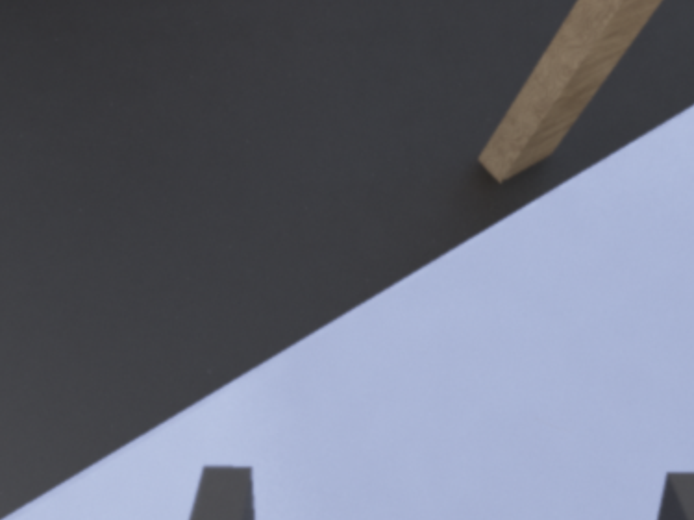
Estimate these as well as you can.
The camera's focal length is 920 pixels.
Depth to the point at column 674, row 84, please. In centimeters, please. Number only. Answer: 198.0
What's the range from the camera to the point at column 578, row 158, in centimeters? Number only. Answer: 173.9
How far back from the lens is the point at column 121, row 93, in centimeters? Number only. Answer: 148.0
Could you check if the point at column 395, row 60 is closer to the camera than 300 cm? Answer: yes
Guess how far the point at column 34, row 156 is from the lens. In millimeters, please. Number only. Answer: 1358
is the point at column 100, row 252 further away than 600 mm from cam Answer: yes
